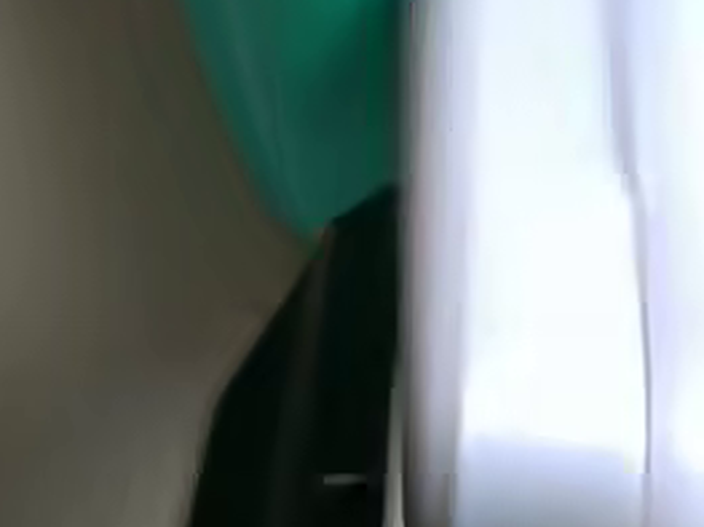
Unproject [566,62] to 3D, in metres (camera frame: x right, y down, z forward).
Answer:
(0.020, -0.019, 0.096)

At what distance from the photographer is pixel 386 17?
12.8cm

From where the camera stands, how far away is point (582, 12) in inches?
3.83

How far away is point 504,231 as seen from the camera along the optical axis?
91mm

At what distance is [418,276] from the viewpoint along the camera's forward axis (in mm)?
94

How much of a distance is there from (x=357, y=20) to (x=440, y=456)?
6.2 centimetres

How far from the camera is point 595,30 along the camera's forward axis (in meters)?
0.10

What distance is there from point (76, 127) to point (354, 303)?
0.20 metres

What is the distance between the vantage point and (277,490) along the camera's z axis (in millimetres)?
81

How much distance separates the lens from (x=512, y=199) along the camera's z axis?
0.303ft

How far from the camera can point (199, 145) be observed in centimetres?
28.6

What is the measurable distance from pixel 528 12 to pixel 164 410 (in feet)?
0.64

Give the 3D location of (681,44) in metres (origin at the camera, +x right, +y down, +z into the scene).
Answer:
(0.031, -0.021, 0.096)

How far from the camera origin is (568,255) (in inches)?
3.56

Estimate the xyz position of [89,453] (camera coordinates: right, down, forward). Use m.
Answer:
(-0.063, 0.045, 0.268)
